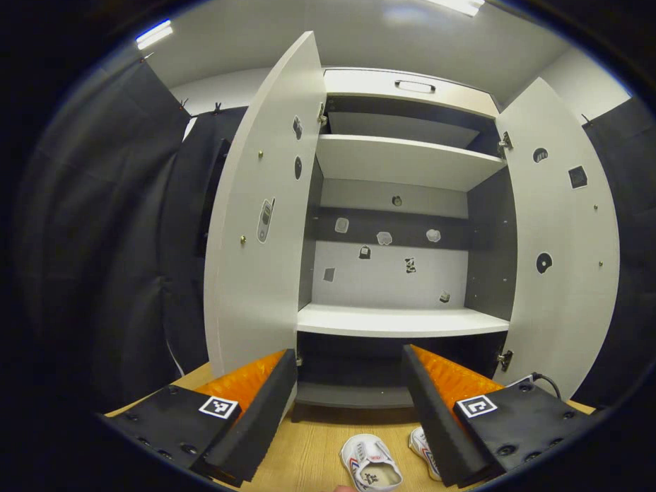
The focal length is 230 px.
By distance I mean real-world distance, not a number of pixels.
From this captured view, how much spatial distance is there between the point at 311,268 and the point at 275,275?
1.209 feet

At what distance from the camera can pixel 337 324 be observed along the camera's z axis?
1.405 feet

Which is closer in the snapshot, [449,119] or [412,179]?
[449,119]

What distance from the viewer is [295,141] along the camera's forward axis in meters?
0.31

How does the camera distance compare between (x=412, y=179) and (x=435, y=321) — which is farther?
(x=412, y=179)

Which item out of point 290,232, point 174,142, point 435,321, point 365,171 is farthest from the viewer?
point 174,142

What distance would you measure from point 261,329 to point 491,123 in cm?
76.3

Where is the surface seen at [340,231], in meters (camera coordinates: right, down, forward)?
(0.038, -0.051, 0.701)

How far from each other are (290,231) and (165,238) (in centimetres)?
76.9

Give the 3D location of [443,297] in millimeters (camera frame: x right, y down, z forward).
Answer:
(377, 193, 656)

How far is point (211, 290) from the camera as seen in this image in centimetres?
16.0

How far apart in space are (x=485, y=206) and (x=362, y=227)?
38.8 cm

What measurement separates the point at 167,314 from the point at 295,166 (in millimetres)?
916

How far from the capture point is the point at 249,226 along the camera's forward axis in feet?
0.69

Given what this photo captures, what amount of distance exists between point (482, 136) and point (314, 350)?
92.5cm

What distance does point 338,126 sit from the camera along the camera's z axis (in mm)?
648

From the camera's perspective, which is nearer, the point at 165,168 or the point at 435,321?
the point at 435,321

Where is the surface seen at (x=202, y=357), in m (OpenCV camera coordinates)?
(-0.625, 0.604, 0.848)

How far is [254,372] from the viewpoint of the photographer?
11.3 cm

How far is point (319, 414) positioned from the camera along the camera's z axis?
1.433 ft

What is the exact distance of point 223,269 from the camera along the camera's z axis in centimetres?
16.9

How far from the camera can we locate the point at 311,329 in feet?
1.35

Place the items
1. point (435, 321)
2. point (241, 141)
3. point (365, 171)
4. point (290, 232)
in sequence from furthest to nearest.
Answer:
point (365, 171)
point (435, 321)
point (290, 232)
point (241, 141)
